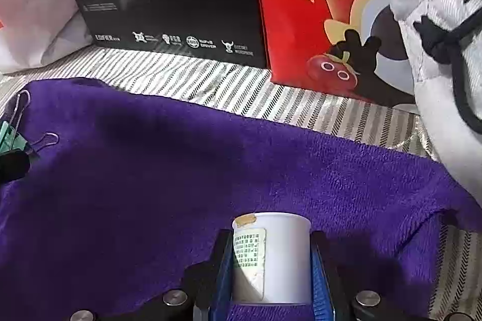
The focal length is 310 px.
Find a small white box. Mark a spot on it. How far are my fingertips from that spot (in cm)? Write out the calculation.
Where the fingertips would meet: at (274, 245), depth ≈ 12.9 cm
Small white box: at (273, 256), depth ≈ 9.8 cm
Ahead = object depth - fingertip depth = 9.8 - 12.9 = -3.1 cm
Right of the fingertips ≈ 0.0 cm
Down from the fingertips ≈ -0.5 cm
Distance = √(ahead² + right² + down²) = √((-3.1)² + 0.0² + (-0.5)²) = 3.1 cm
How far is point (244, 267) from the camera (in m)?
0.098
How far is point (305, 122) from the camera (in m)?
0.201
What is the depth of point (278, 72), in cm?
21.3
